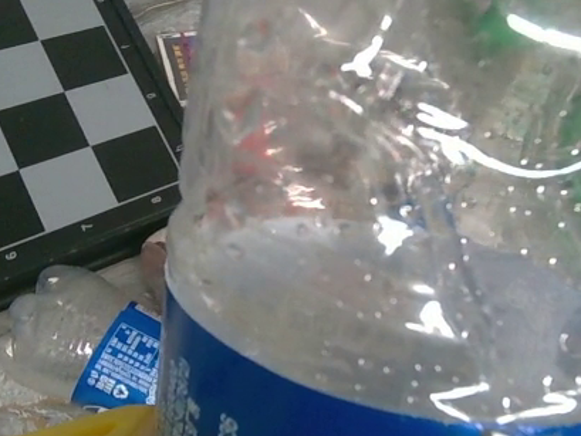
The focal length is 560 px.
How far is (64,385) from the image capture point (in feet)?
0.89

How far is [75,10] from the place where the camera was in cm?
35.9

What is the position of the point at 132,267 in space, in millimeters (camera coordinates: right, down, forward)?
(-96, 30, 344)

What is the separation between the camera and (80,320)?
0.890 ft

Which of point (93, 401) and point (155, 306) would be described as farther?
point (155, 306)

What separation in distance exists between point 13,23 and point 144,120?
10.1cm

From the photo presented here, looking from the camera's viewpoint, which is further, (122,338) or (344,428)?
(122,338)

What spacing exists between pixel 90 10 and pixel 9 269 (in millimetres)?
175

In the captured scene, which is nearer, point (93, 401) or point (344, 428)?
point (344, 428)

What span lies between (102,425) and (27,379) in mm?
220

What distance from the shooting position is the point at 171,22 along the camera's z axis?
423mm

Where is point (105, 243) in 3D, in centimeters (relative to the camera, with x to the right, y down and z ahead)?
(-10.1, 1.4, 30.9)

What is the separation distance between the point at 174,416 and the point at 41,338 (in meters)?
0.23

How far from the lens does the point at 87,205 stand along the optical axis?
31.2 cm

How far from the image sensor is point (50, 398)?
0.31 m

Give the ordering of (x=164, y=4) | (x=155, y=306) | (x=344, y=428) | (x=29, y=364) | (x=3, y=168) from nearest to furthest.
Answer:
(x=344, y=428)
(x=29, y=364)
(x=3, y=168)
(x=155, y=306)
(x=164, y=4)

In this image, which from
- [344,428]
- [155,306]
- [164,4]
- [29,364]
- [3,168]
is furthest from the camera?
[164,4]

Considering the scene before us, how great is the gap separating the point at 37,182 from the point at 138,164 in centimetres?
5.4

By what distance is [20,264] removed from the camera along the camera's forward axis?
0.29 meters

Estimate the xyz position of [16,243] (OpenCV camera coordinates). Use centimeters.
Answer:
(-14.2, 1.3, 29.5)

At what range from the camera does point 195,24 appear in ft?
1.40

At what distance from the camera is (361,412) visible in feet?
0.16

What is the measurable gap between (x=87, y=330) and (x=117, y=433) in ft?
0.68
